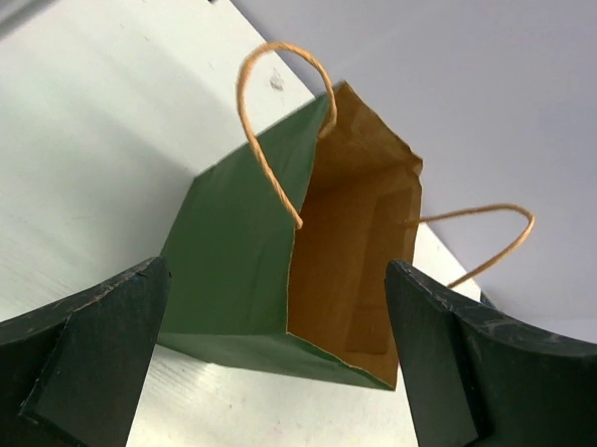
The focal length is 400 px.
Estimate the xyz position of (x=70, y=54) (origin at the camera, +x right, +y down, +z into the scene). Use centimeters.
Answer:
(-26.1, -19.4, 44.3)

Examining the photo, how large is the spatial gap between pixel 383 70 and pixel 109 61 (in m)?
0.404

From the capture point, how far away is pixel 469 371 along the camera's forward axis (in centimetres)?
8.1

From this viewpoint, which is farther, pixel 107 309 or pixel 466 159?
pixel 466 159

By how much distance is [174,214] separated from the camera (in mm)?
489

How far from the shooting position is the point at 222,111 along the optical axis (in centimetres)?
57.3

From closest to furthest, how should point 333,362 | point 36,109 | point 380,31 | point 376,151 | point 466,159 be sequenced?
point 333,362, point 376,151, point 36,109, point 380,31, point 466,159

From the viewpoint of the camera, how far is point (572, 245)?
0.773 meters

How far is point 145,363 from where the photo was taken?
0.419 feet

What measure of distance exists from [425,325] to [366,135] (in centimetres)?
26.6

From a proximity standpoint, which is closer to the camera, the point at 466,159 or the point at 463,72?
the point at 463,72

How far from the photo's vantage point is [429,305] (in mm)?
103

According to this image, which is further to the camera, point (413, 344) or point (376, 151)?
point (376, 151)

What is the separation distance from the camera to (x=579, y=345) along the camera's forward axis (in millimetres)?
70

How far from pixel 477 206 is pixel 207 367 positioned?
1.949ft

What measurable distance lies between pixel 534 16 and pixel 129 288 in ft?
1.945

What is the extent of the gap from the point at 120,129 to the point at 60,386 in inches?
17.40

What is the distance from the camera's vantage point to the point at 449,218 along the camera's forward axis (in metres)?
0.839

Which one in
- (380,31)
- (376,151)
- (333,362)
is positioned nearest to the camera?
(333,362)

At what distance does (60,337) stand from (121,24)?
0.527 m

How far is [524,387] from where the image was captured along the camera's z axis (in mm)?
62

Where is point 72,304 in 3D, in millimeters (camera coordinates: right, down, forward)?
(-56, 20, 96)

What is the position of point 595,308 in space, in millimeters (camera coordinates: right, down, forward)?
(666, 191, 891)
